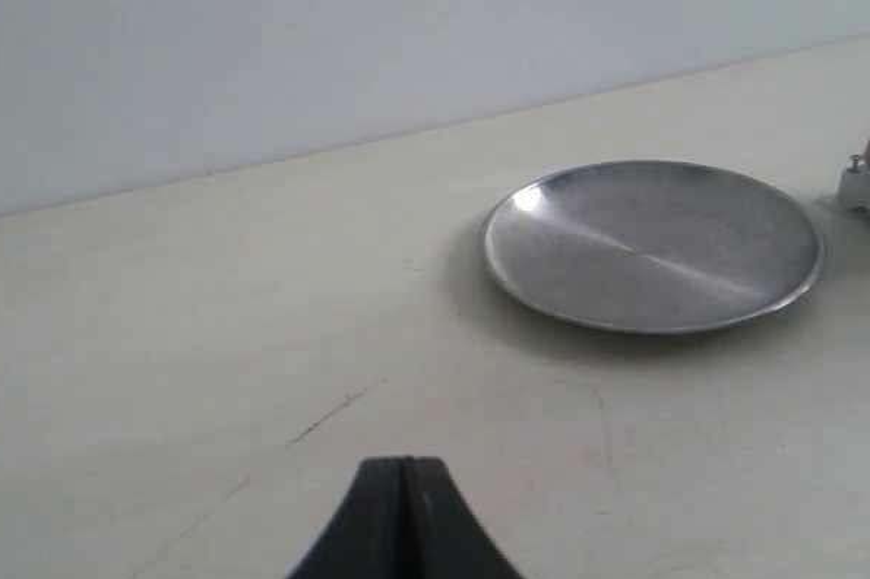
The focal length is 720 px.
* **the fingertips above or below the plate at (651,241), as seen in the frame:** below
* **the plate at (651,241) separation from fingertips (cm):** 39.3
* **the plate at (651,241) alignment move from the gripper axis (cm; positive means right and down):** (16.2, 4.6)
